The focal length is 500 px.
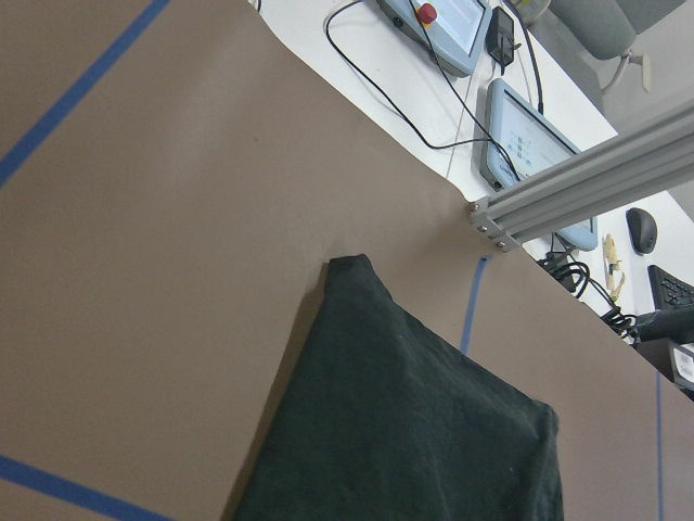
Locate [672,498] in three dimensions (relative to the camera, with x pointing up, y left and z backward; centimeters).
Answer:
(-31.5, -43.5, -67.0)

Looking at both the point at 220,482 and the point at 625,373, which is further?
the point at 625,373

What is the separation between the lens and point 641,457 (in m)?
0.65

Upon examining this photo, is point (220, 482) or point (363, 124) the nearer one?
point (220, 482)

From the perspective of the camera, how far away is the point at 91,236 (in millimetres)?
322

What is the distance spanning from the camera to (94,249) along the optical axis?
0.32 meters

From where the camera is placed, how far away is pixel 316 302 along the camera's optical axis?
1.357 ft

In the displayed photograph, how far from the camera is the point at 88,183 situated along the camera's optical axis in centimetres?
33.0

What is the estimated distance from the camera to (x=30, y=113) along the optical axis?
322 mm

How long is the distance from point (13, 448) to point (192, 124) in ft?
0.81

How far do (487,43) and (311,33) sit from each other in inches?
17.11

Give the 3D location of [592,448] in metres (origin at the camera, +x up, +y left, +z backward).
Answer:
(-0.217, -0.287, -0.590)

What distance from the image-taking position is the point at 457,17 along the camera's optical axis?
862 millimetres

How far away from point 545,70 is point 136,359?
1.06 meters

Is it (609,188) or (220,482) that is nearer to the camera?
(220,482)

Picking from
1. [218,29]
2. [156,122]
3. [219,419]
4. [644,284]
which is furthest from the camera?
[644,284]

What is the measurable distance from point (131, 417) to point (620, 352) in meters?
0.64

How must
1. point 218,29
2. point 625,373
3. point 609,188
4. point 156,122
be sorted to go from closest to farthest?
point 156,122
point 218,29
point 609,188
point 625,373

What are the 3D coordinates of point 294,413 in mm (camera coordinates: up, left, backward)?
(-108, 38, -363)

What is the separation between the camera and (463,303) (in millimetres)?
526

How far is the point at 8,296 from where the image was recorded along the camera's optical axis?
0.28 metres

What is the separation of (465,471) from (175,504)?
26.1cm

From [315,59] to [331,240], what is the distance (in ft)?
1.08
